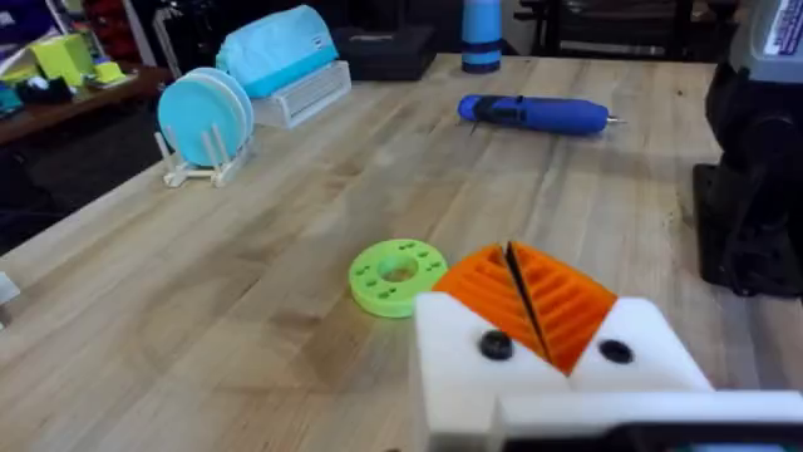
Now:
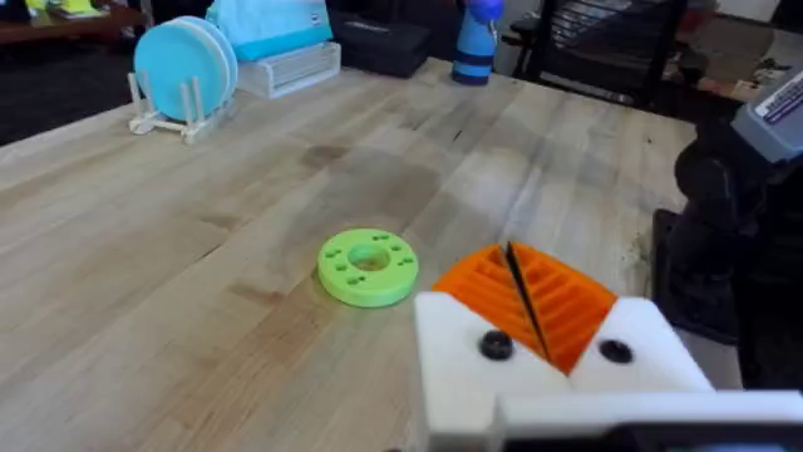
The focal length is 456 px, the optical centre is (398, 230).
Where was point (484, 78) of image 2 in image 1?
[496, 63]
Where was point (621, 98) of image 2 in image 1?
[652, 51]
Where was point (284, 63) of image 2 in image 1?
[296, 91]
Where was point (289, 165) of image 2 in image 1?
[313, 190]
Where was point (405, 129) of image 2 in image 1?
[421, 133]
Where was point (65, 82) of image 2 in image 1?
[115, 145]
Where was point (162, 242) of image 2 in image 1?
[206, 285]
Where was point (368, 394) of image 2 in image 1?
[412, 403]
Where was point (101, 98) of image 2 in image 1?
[142, 156]
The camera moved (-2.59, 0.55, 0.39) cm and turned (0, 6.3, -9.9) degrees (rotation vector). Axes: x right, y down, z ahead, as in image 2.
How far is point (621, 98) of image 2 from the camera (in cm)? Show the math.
Same point in image 1: (652, 51)
Lens distortion: small
Without the rotation = (652, 51) rotated by (0, -6.3, 9.9) degrees = (615, 101)
Disparity in x = 615 - 621 = -6 px, too small to triangulate
Depth by eye ≈ 168.0 cm
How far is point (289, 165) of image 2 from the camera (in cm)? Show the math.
Same point in image 1: (313, 190)
Lens distortion: small
Without the rotation = (313, 190) rotated by (0, -6.3, 9.9) degrees = (269, 170)
Disparity in x = 269 - 289 = -20 px
Pixels from centre = 269 - 398 = -129 px
Depth = (focal length · move right - pixels from centre · move ahead) / disparity = (456 · (-2.59) - (-129) · 0.39) / (-20) = (-1181.04 - (-50.31)) / (-20) = -1130.73 / (-20) = 56.5 cm
